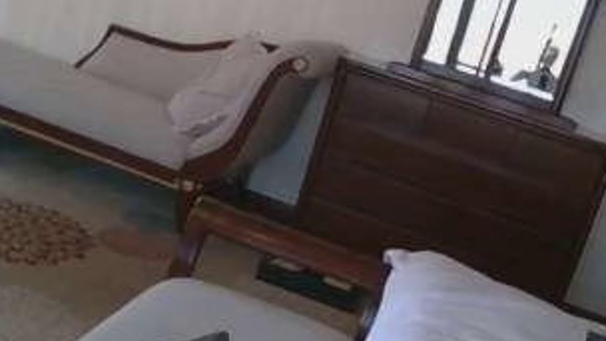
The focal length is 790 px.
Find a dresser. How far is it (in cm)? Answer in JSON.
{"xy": [451, 168], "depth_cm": 313.8}
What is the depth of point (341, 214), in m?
3.234
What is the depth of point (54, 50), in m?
3.813
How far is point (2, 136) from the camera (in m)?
3.562
